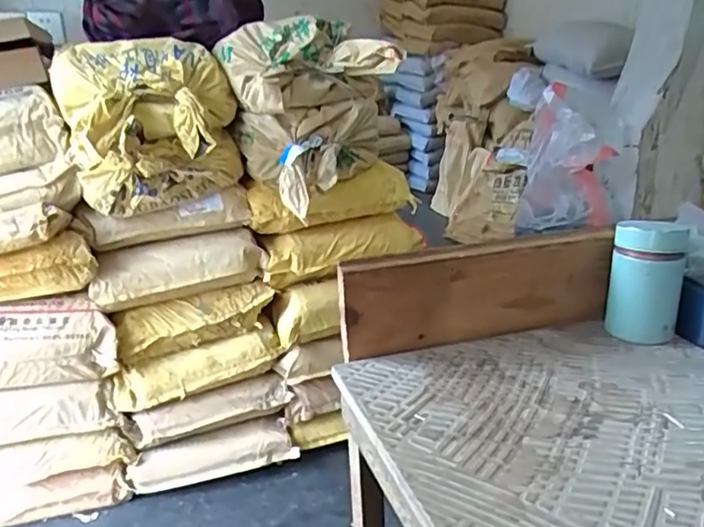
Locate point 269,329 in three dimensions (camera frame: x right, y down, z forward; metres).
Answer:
(-0.207, 0.167, 1.481)

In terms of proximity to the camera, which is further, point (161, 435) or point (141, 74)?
point (161, 435)

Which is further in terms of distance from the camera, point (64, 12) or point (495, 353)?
point (64, 12)

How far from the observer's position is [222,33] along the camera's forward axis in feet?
4.411

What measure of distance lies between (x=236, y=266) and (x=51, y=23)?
79.8cm

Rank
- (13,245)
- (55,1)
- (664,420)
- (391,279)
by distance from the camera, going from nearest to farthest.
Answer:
(664,420), (391,279), (13,245), (55,1)

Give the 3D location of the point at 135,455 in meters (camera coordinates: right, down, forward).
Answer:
(-0.521, 0.462, 1.418)

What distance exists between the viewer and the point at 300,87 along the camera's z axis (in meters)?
1.303

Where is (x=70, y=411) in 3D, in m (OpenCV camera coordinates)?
(-0.645, 0.338, 1.348)

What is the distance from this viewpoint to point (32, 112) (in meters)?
1.223

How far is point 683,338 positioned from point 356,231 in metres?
0.985

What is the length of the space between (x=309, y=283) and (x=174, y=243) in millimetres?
339

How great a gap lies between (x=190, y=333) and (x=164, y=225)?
0.269 metres

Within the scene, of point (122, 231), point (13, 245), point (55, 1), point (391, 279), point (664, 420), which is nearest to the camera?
point (664, 420)

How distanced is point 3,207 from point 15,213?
0.093 feet

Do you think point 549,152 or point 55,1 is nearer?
point 55,1

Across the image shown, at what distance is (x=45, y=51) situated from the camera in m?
1.361

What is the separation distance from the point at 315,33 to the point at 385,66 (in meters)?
0.173

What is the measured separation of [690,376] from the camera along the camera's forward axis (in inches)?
20.39

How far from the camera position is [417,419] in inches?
18.35

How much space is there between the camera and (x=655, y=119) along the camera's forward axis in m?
2.217

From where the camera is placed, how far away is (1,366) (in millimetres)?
1262

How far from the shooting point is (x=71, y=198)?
1.264 m
